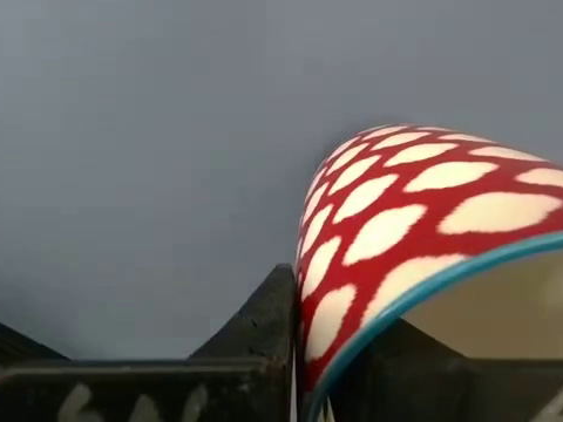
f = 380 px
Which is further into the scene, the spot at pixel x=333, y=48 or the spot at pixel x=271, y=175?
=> spot at pixel x=271, y=175
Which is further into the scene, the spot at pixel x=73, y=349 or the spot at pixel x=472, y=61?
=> spot at pixel x=73, y=349
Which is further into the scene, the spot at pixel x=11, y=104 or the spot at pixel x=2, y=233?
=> spot at pixel x=2, y=233
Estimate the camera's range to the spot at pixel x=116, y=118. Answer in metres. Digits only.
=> 0.140
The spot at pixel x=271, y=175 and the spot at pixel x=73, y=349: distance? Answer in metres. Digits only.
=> 0.141
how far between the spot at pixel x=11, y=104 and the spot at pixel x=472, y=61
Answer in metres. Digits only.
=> 0.169
